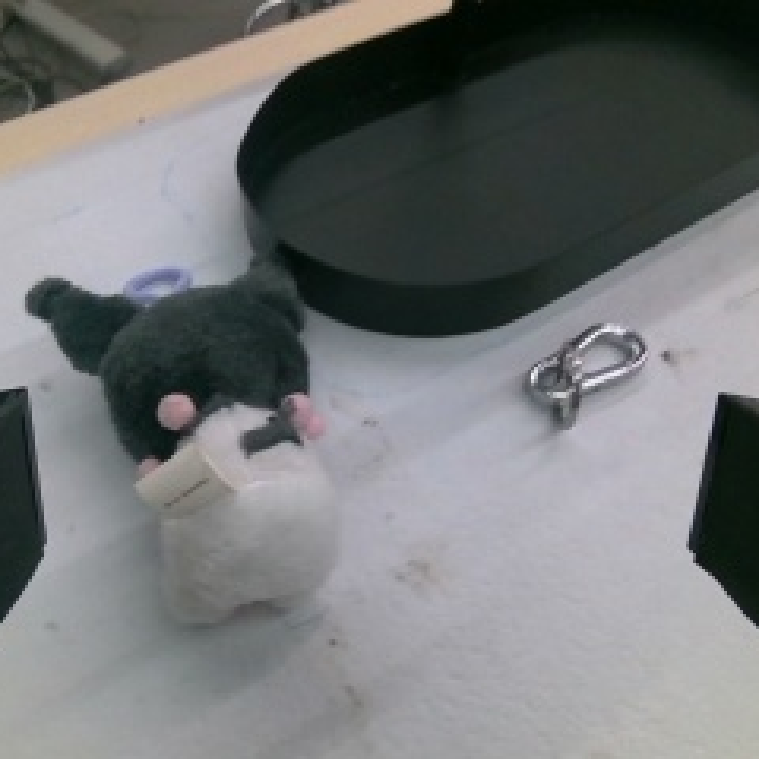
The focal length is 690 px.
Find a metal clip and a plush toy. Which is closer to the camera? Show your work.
Metal clip: pixel (583, 371), depth ≈ 25.1 cm
Plush toy: pixel (219, 441), depth ≈ 17.7 cm
Depths: 17.7 < 25.1
Closer to the camera: plush toy
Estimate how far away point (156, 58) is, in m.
1.580
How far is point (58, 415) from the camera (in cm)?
25.0
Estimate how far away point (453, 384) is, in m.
0.250
